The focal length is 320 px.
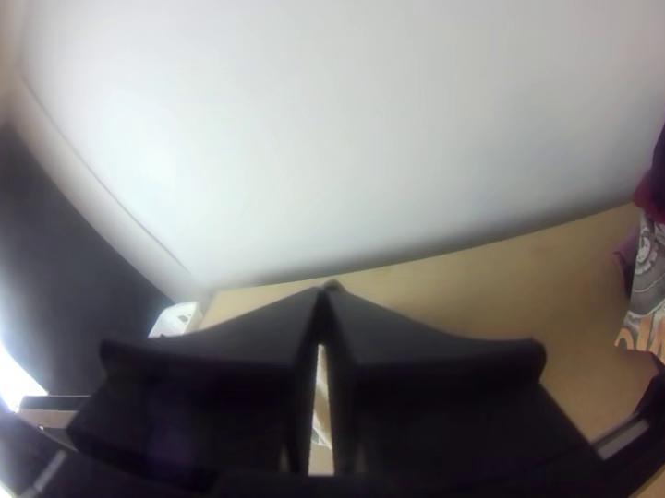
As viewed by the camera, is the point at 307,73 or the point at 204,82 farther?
the point at 204,82

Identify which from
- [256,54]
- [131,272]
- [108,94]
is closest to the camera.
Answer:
[256,54]

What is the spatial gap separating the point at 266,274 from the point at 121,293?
1132 mm

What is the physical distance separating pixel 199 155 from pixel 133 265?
123.8cm

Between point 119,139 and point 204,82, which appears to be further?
point 119,139

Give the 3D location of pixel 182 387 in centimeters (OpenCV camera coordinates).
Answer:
(-2.1, 2.1, 3.9)

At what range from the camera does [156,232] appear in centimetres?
113.1

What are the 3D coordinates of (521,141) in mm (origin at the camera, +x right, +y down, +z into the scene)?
(330, -176, 456)

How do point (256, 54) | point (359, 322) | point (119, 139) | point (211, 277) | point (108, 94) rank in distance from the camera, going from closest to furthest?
1. point (359, 322)
2. point (256, 54)
3. point (108, 94)
4. point (119, 139)
5. point (211, 277)

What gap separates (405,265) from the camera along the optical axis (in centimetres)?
60.2

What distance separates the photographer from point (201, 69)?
0.531 m

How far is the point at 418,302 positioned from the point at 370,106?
0.345m

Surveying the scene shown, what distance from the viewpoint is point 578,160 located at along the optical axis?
435mm

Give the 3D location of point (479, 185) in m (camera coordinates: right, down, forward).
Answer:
(0.283, -0.115, 0.552)

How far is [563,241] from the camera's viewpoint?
411 millimetres

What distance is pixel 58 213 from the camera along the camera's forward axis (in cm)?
127.0

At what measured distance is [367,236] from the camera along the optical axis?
2.463ft

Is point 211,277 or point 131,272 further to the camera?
point 131,272

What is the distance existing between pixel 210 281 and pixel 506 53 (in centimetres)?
127.2

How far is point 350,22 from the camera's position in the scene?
0.396 meters

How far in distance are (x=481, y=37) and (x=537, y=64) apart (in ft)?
0.327

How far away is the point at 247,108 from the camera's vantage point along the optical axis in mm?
577

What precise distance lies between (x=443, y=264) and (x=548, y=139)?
296 millimetres
